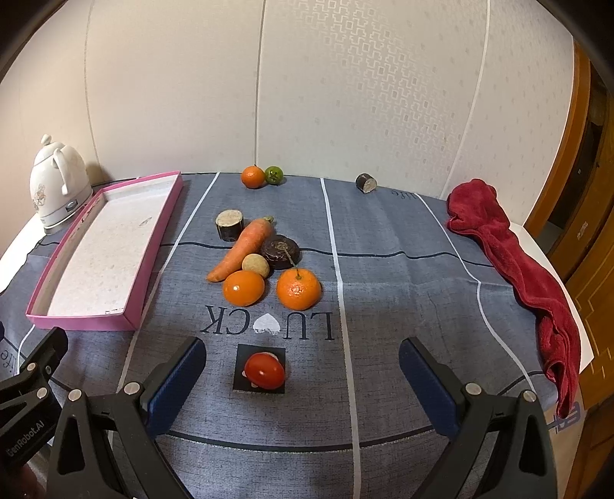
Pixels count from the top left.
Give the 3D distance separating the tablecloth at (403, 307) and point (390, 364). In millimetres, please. roughly 67 mm
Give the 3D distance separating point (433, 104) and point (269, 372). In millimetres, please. roughly 467 mm
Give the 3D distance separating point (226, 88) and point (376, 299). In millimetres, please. roughly 391 mm
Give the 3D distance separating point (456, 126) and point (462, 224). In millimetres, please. roughly 196 mm
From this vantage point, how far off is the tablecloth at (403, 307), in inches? That's 9.1 in.
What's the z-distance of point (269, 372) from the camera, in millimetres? Point (269, 372) sits about 157 mm away.
